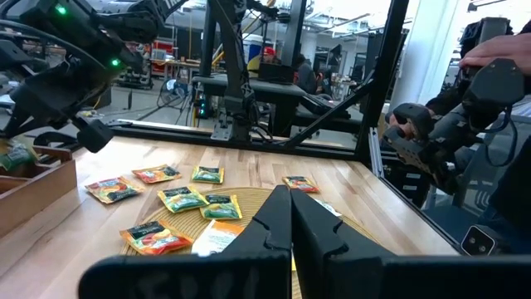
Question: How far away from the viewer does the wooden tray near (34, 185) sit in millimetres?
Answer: 380

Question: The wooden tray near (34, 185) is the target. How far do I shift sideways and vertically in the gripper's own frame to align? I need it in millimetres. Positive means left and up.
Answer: (+345, -119)

